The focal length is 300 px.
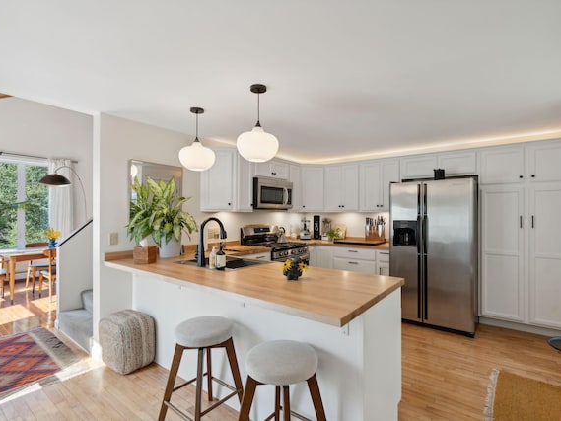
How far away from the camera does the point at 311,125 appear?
10.9 ft

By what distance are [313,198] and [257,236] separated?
4.33 ft

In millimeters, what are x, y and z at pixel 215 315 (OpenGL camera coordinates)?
(-493, -798, -2275)

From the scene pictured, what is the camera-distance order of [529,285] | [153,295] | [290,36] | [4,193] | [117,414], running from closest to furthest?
1. [290,36]
2. [117,414]
3. [153,295]
4. [529,285]
5. [4,193]

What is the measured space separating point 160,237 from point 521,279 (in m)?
4.13

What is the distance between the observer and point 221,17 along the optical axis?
1.49 m

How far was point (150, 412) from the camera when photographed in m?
2.15

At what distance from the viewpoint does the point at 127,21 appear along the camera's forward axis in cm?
153

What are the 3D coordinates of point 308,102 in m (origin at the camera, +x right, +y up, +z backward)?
(0.25, 0.96, -2.61)

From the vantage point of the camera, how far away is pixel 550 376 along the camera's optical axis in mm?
2558

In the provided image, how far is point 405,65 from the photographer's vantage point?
6.37 ft

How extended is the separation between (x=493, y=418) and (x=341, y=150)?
11.7 feet

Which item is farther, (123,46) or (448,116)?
(448,116)

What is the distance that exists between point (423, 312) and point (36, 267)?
6026mm

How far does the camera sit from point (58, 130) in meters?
6.31

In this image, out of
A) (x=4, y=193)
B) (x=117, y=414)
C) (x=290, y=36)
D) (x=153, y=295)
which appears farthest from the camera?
(x=4, y=193)

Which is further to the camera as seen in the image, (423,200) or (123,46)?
(423,200)

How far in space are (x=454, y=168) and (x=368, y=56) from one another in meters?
2.74

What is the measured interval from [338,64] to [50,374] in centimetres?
349

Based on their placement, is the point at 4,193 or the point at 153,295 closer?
the point at 153,295

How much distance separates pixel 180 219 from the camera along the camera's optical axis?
116 inches

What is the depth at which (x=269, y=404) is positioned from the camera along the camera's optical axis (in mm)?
1958

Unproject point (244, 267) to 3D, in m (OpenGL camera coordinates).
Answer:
(-0.30, -0.48, -2.50)
